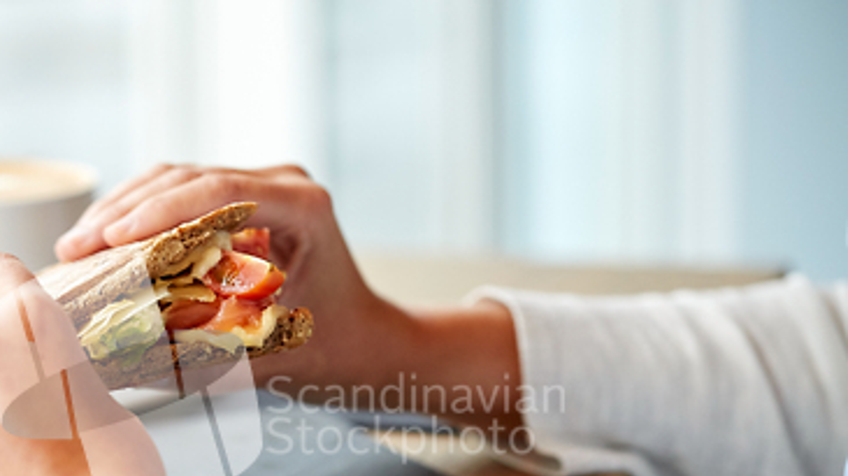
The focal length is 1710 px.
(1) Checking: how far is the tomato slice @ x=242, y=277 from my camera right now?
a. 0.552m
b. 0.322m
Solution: a
